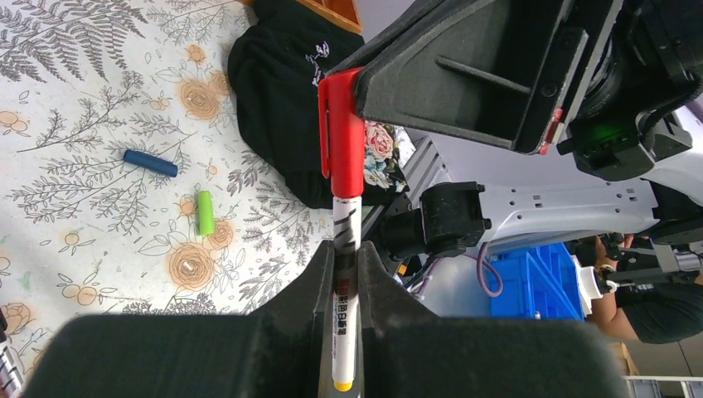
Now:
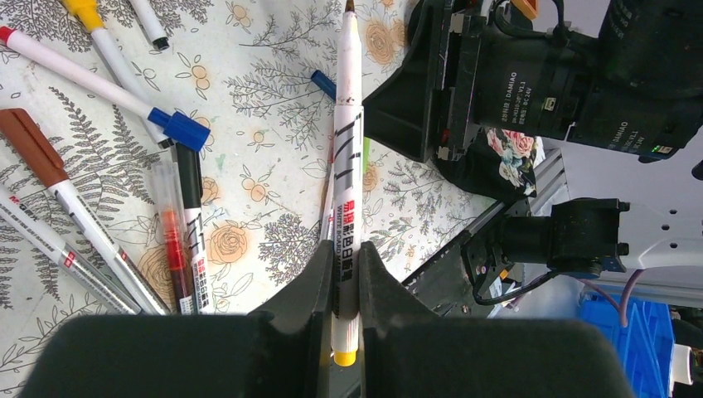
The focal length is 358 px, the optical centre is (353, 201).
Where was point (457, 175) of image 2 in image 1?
[315, 200]
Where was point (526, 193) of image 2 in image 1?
[399, 191]
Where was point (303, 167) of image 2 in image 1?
[138, 250]
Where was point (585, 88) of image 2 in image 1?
hidden
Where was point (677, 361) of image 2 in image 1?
[585, 281]
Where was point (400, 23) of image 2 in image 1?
[219, 73]
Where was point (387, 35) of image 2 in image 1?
[206, 89]
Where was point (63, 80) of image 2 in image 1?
out of view
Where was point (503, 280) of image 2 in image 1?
[403, 275]
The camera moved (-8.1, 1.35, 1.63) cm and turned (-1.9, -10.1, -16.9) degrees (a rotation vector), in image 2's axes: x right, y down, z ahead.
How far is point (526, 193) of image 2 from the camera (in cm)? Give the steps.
Same point in image 1: (399, 191)
Lens distortion: small
Corrected for the turn = (399, 191) rotated by (1.9, 10.1, 16.9) degrees = (467, 203)
Shift in x = 467 - 526 = -59 px
Pixels from centre = 467 - 353 = 114 px
Depth = (focal length * move right - pixels from centre * move ahead) / shift = (358 * (-8.1) - 114 * 1.63) / (-59) = (-2899.8 - 185.82) / (-59) = -3085.62 / (-59) = 52.3 cm
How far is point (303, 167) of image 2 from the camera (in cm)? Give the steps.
Same point in image 1: (138, 250)
Lens distortion: small
Corrected for the turn = (138, 250) rotated by (1.9, 10.1, 16.9) degrees = (213, 184)
Shift in x = 213 - 303 = -90 px
Pixels from centre = 213 - 353 = -140 px
Depth = (focal length * move right - pixels from centre * move ahead) / shift = (358 * (-8.1) - (-140) * 1.63) / (-90) = (-2899.8 - (-228.2)) / (-90) = -2671.6 / (-90) = 29.7 cm
